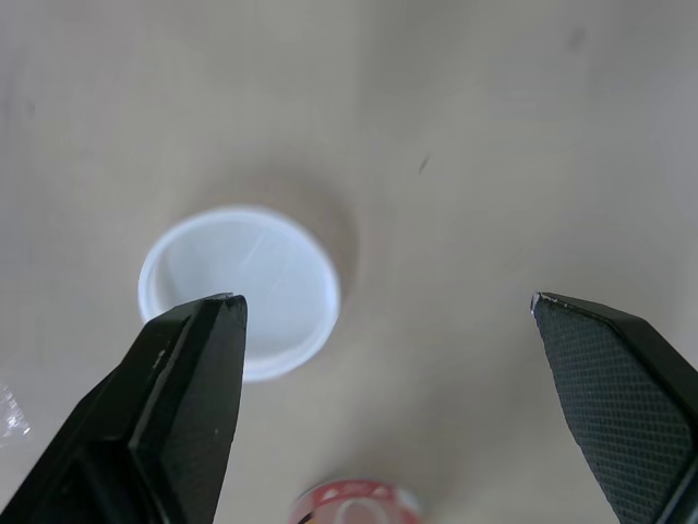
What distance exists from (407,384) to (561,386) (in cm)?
6.6

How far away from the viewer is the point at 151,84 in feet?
0.368

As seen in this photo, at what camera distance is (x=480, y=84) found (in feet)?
0.391

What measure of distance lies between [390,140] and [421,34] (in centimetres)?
2.9

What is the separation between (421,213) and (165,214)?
7.6 cm

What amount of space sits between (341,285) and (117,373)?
81 millimetres

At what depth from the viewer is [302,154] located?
122mm

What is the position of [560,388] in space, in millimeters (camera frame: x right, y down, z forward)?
(45, 26, 91)

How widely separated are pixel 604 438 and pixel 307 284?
0.087m

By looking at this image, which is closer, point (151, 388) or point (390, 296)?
point (151, 388)

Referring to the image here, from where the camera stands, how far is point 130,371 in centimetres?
6.2

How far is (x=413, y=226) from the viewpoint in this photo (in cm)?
13.2

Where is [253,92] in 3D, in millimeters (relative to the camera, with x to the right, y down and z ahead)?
(-27, -47, 115)

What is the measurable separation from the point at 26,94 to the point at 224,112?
0.168ft

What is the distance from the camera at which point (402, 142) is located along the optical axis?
123 millimetres

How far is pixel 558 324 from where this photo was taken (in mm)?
91

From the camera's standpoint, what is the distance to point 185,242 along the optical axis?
12.7cm

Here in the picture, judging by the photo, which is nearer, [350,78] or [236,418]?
[236,418]

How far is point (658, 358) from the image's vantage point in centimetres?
6.7

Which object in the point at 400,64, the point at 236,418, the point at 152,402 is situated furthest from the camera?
the point at 400,64

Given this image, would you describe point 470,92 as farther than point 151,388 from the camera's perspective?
Yes

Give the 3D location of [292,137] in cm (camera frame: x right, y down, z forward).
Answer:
(-1.7, -3.6, 12.0)

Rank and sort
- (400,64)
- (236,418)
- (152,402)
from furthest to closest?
(400,64)
(236,418)
(152,402)
